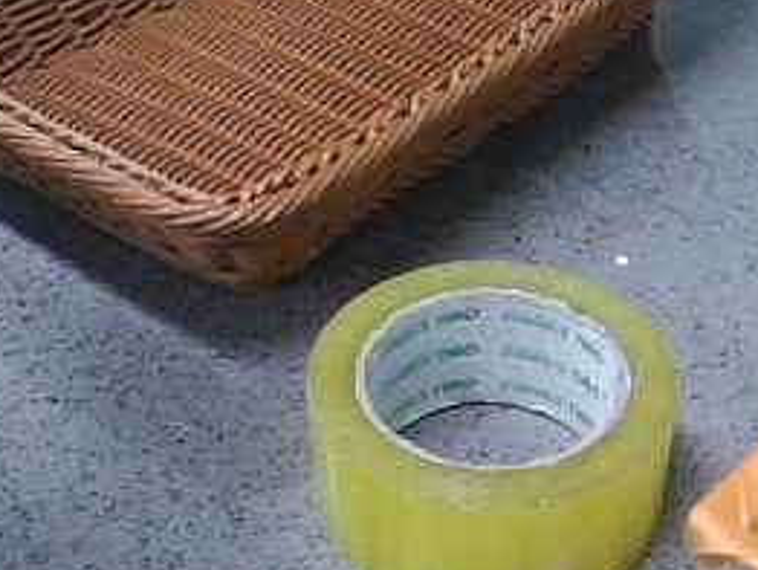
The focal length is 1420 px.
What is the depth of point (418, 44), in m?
0.630
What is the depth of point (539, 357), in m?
0.464
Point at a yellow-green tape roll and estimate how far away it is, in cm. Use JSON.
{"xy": [461, 539], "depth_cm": 39.5}
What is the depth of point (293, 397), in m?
0.488
